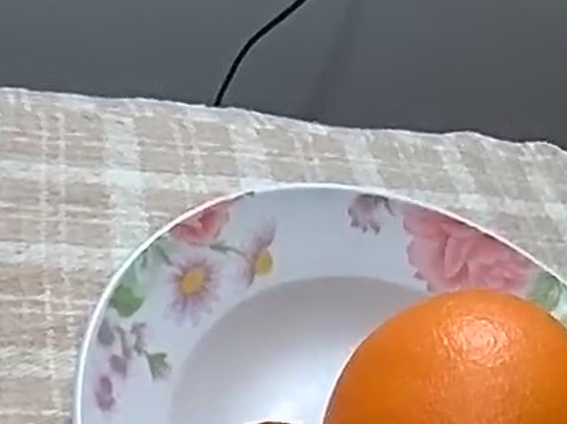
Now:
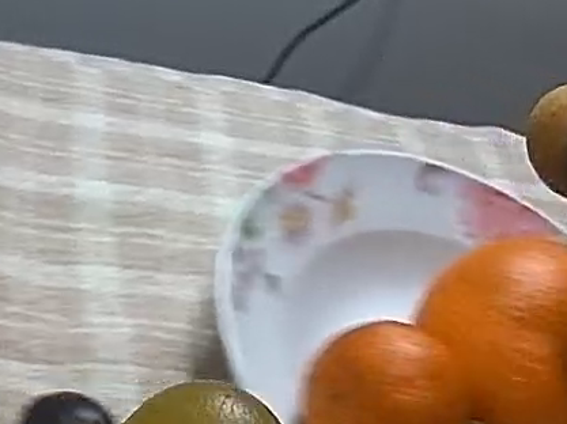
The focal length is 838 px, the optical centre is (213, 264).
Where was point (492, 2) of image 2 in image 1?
out of view
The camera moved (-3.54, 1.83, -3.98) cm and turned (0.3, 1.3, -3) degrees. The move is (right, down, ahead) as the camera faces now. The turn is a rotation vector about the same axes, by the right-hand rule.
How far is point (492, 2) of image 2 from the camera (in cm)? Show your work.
Same point in image 1: out of view, so can't triangulate
Depth ≈ 53.2 cm
